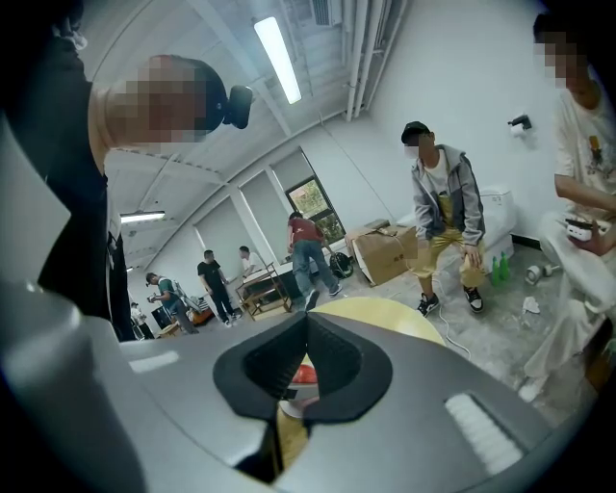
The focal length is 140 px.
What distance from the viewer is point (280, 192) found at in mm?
2876

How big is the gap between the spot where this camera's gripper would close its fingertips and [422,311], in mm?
1284

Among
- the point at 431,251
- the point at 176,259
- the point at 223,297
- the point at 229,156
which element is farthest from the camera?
the point at 176,259

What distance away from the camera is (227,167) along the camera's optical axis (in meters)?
2.552

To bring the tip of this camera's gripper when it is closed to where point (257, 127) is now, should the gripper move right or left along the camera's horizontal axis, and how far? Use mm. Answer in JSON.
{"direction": "left", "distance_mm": 819}

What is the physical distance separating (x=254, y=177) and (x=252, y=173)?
0.323 feet

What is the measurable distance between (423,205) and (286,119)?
2.471 meters

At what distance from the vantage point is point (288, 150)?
262.6cm

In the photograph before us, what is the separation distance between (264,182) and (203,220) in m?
1.902

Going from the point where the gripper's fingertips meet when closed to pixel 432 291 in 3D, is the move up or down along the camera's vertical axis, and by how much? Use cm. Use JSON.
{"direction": "down", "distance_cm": 32.4}

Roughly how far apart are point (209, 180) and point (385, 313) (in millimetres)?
3159

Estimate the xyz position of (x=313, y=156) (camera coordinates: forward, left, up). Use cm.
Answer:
(257.7, -9.0, 163.8)

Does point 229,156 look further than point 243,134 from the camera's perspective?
Yes

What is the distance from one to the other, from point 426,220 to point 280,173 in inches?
108.61

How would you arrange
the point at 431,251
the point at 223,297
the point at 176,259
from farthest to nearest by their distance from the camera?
1. the point at 176,259
2. the point at 223,297
3. the point at 431,251

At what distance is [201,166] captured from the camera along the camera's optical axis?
81.51 inches

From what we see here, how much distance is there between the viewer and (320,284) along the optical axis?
8.138ft

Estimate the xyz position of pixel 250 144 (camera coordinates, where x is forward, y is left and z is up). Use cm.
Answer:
(228.8, 105.7, 177.0)

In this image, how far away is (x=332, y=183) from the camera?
2612 millimetres

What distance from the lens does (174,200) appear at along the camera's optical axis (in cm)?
236.5

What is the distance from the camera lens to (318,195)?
2891mm

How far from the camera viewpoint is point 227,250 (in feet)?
10.705

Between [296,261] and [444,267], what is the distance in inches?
65.78

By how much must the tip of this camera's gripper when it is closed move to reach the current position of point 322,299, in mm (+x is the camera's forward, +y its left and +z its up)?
(1848, -207, -760)

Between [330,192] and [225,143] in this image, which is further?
[330,192]

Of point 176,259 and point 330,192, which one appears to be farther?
point 176,259

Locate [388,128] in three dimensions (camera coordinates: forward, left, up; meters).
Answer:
(1.948, -1.363, 1.937)
